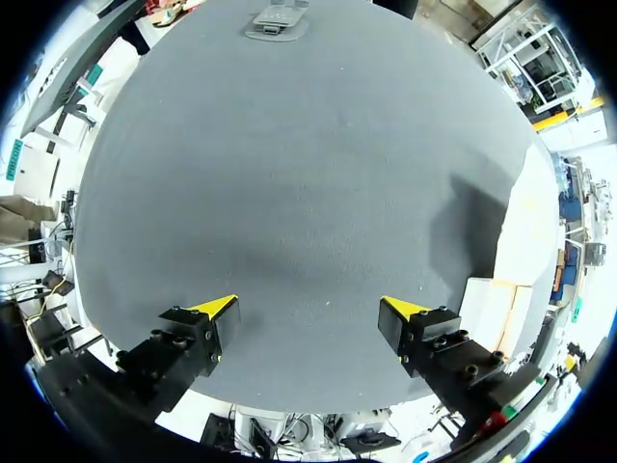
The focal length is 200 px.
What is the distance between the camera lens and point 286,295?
169mm

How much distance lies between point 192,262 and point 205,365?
4.60 inches

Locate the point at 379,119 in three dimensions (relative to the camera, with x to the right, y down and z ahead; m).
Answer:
(0.073, -0.114, 0.186)

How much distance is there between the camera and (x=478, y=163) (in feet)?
0.672

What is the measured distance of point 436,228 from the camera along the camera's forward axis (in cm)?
18.9

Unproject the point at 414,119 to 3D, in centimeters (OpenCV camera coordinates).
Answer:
(12.2, -12.6, 19.2)

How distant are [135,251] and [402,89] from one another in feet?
1.171

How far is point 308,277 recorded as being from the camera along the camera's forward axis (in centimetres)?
17.2

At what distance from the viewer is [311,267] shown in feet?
0.565

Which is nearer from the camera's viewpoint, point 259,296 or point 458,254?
point 259,296

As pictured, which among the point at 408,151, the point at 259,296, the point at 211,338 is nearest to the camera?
the point at 211,338

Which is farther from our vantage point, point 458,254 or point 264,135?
point 458,254

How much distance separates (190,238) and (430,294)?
0.815 ft

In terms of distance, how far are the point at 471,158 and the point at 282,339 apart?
319 millimetres

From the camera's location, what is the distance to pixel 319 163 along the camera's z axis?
0.578 ft

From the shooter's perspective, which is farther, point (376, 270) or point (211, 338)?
point (376, 270)

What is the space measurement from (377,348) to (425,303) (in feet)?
0.234

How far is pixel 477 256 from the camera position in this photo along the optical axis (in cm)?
19.8

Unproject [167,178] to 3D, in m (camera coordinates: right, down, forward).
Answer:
(-0.138, -0.046, 0.158)

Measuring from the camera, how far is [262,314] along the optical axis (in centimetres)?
16.6

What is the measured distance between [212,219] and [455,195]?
0.261 meters

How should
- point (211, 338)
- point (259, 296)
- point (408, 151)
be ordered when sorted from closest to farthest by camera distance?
point (211, 338), point (259, 296), point (408, 151)

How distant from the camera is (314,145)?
0.176m
